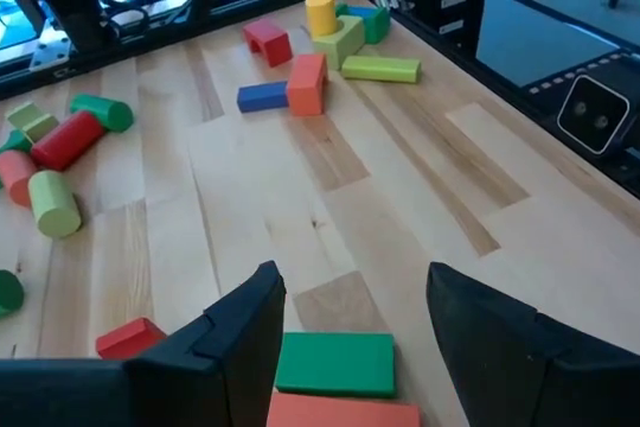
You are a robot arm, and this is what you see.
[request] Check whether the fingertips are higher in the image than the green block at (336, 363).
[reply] yes
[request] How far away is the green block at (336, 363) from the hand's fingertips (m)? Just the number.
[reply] 0.103
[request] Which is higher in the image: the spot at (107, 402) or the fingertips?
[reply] the fingertips
